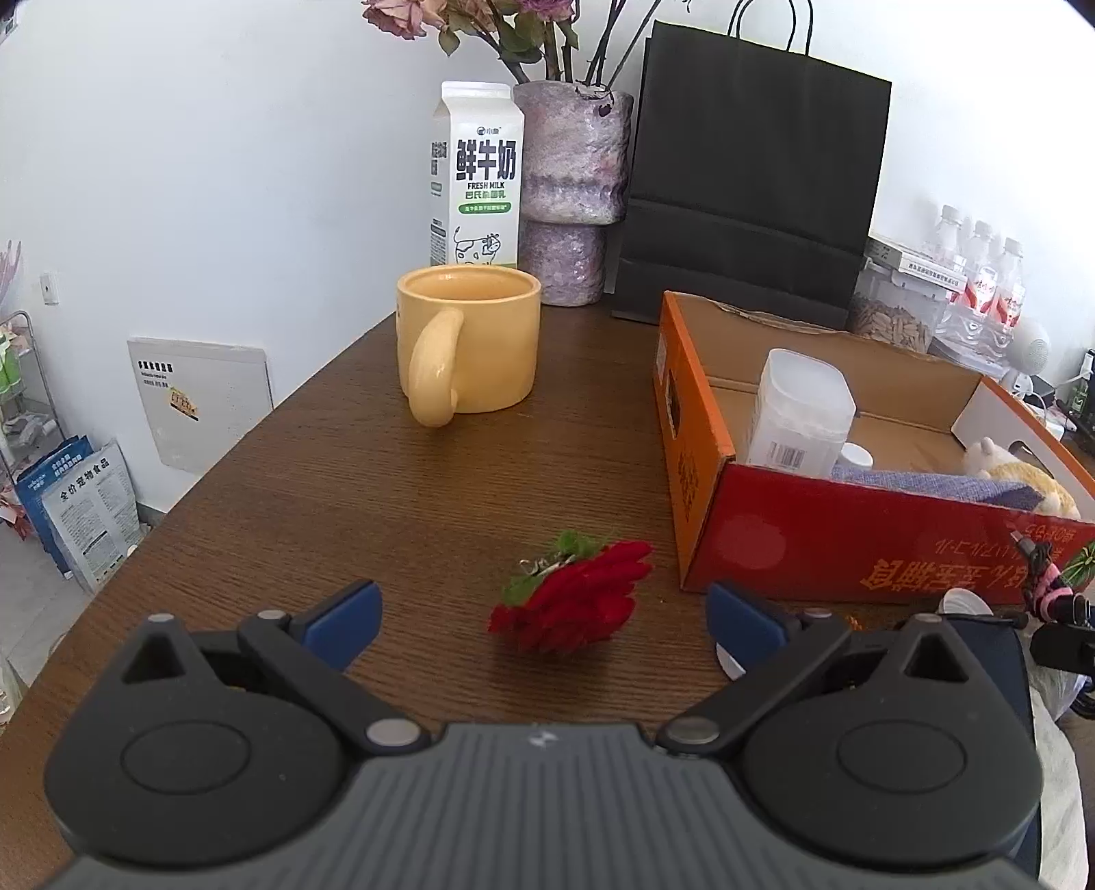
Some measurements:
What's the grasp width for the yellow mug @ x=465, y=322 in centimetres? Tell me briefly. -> Roughly 9.0cm.
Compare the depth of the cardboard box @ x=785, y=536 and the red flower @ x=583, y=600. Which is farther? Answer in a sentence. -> The farther one is the cardboard box.
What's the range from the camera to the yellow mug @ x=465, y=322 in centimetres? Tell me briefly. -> Close to 28.7cm.
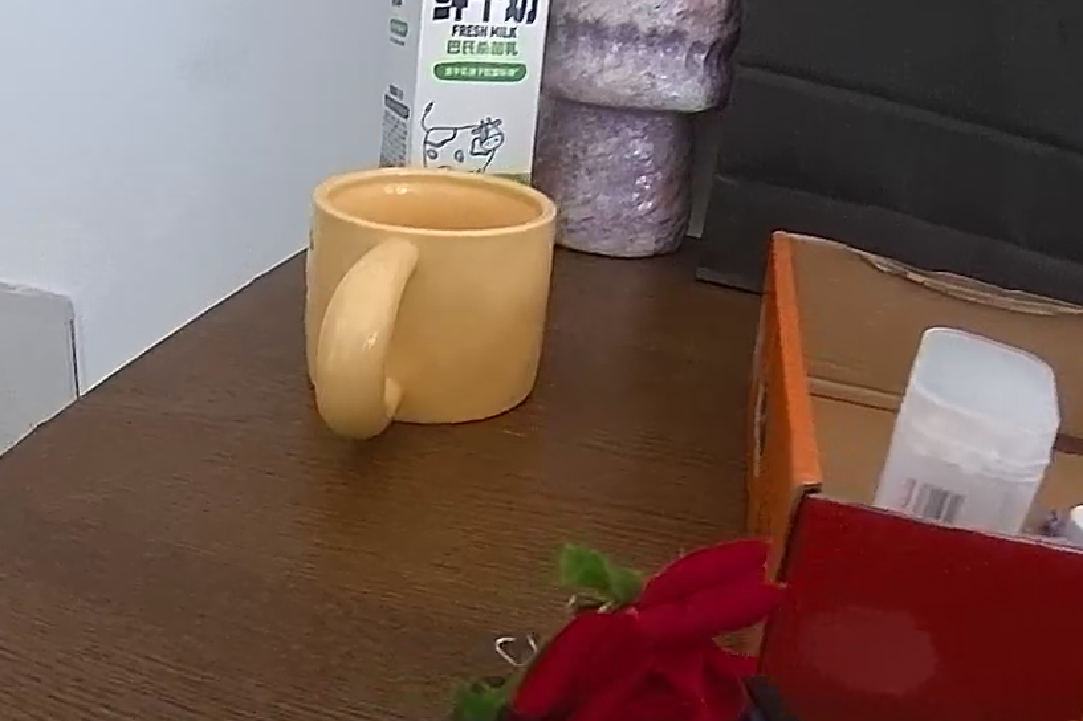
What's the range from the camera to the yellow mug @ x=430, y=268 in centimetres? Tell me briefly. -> Close to 33.4cm.
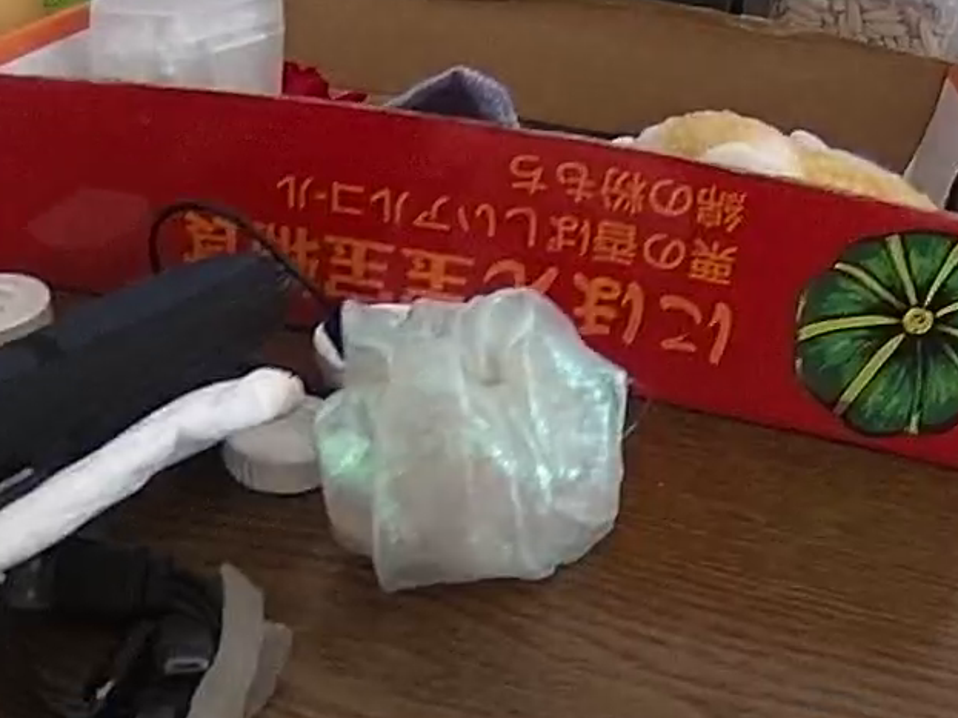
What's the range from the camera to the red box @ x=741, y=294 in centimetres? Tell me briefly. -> Close to 28.0cm.
